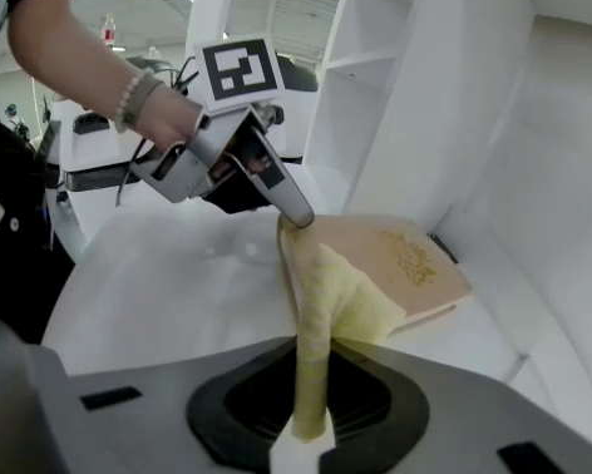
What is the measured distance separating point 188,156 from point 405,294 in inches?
8.98

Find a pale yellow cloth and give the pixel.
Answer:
(335, 297)

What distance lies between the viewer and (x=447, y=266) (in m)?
0.199

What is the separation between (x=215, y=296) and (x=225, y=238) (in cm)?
8.3

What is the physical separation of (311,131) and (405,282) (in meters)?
0.410

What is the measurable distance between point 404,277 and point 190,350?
21.4cm

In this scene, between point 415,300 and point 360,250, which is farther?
point 360,250

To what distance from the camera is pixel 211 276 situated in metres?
0.195

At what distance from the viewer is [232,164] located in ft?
0.545

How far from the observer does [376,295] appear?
112mm

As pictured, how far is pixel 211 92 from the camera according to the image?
12.5cm

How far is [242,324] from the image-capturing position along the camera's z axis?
16.3cm

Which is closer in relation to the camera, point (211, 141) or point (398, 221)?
point (211, 141)

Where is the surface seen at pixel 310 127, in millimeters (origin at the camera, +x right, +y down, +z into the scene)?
(31, -272, 434)

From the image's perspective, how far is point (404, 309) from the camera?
0.144 metres

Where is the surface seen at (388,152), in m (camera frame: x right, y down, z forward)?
(0.114, -0.109, 0.212)

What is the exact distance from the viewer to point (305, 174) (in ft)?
1.475
